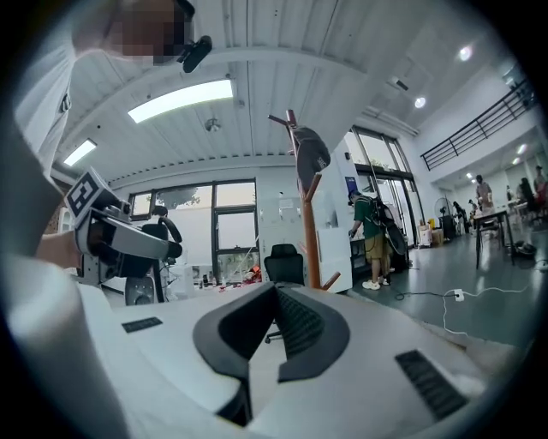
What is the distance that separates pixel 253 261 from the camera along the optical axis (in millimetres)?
2547

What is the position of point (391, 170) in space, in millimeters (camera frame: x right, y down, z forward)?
(4014, -1568, 3427)

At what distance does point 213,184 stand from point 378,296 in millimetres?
3629

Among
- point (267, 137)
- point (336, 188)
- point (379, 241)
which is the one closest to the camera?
point (379, 241)

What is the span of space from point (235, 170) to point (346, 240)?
261.2 cm

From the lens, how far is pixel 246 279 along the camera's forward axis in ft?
7.447

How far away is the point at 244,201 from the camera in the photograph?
9.115ft

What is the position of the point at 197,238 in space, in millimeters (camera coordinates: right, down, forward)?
(-1657, 491, 2503)

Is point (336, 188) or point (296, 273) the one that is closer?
point (296, 273)

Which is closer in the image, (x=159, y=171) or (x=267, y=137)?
(x=267, y=137)

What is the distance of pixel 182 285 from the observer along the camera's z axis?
5.675 ft

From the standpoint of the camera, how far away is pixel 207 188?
2749 mm

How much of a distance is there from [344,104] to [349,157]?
6.296 feet

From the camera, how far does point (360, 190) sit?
2765 millimetres

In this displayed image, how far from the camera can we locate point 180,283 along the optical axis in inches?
68.17

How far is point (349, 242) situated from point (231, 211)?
2.369m

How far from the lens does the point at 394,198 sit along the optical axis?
3.210 meters

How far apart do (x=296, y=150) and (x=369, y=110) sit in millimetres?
5260

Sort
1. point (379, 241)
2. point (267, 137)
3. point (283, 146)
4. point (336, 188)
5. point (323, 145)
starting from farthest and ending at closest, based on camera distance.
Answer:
1. point (336, 188)
2. point (283, 146)
3. point (267, 137)
4. point (379, 241)
5. point (323, 145)

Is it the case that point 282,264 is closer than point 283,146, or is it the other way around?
point 282,264

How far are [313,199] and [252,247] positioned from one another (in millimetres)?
1532

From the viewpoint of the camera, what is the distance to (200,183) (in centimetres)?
271.8

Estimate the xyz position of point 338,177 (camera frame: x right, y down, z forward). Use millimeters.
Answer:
(1479, -901, 2777)
